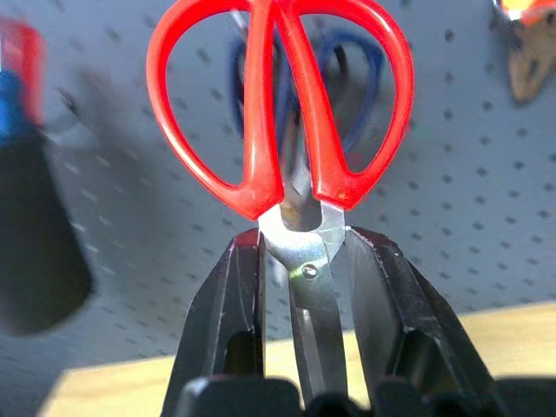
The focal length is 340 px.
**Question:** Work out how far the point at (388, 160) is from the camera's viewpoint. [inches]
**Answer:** 4.1 inches

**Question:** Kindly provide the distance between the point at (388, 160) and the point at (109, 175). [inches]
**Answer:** 8.4 inches

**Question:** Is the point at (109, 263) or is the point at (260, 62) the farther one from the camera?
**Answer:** the point at (109, 263)

